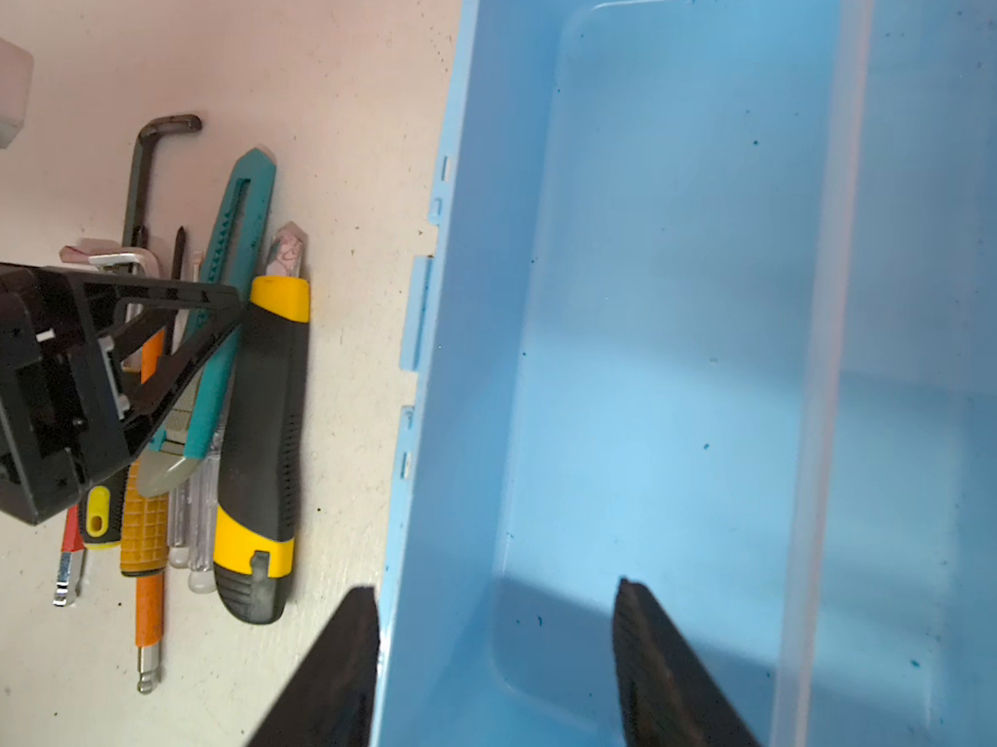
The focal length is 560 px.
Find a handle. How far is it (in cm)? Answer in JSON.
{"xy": [258, 479], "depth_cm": 24.8}
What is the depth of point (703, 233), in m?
0.199
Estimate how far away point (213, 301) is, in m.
0.239
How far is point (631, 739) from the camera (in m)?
0.083
